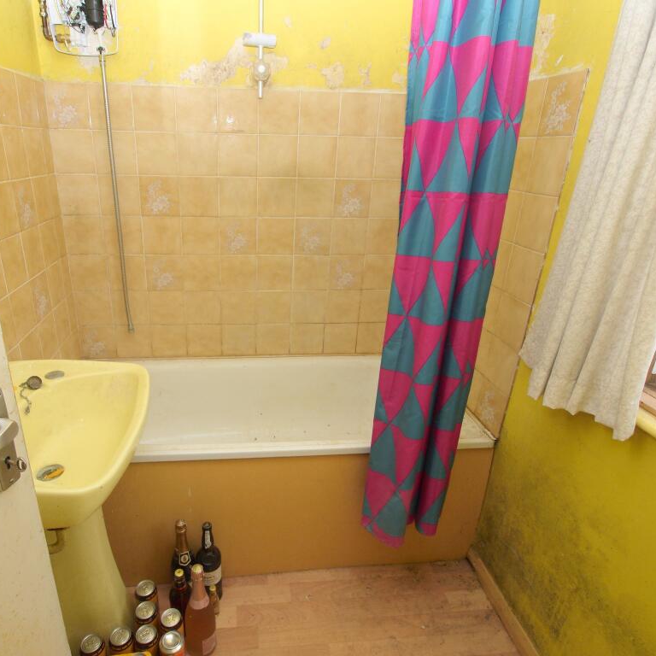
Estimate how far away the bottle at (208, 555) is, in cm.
146.8
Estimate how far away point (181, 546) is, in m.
1.43
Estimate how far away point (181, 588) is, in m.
1.36
